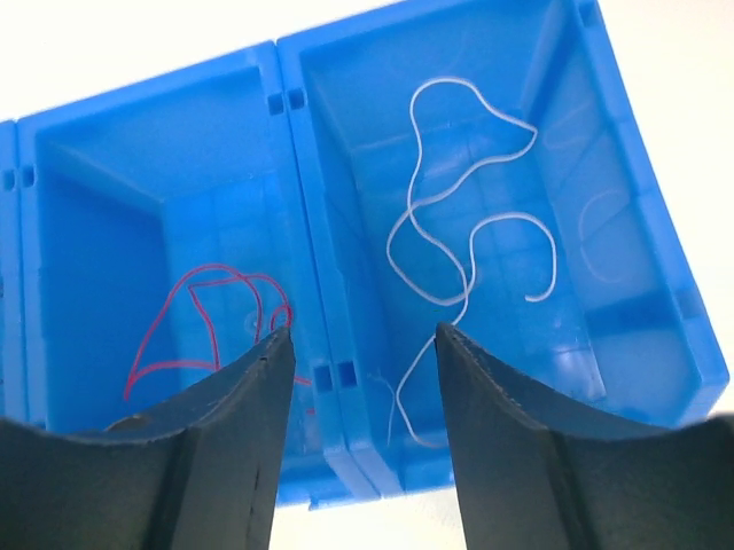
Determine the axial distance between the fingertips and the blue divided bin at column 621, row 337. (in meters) Roughly 0.043 meters.
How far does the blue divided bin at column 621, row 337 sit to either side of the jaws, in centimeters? Should be 13.3 centimeters right.
